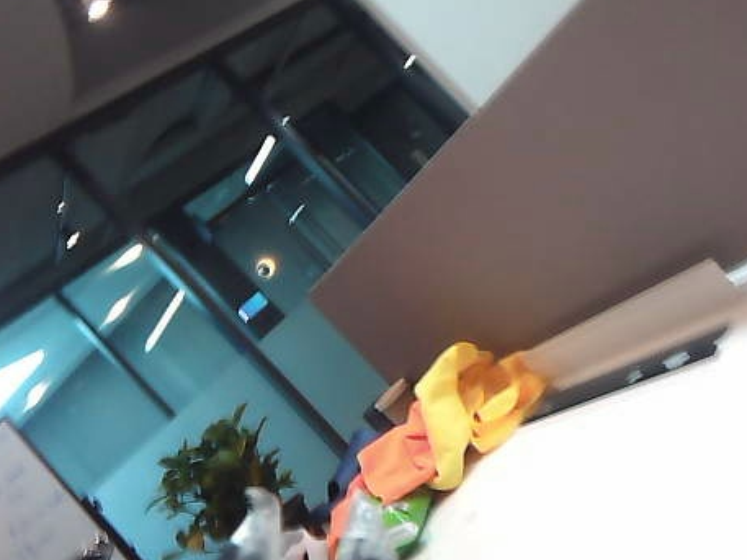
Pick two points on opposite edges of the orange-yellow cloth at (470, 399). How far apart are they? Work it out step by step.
Real size ≈ 18.6 cm
Endpoints: (429, 438), (518, 355)
Size in the image = sqrt((518 - 429)^2 + (438 - 355)^2) = 122 px
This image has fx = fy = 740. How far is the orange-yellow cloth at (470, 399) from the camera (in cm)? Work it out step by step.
Distance from the camera = focal length * real size / size in the image = 740 * 18.6 / 122 = 112.8 cm
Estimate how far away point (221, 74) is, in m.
4.269
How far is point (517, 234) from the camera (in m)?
0.984
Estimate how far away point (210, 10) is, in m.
3.900
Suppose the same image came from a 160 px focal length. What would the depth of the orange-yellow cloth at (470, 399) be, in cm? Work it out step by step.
Distance from the camera = focal length * real size / size in the image = 160 * 18.6 / 122 = 24.4 cm
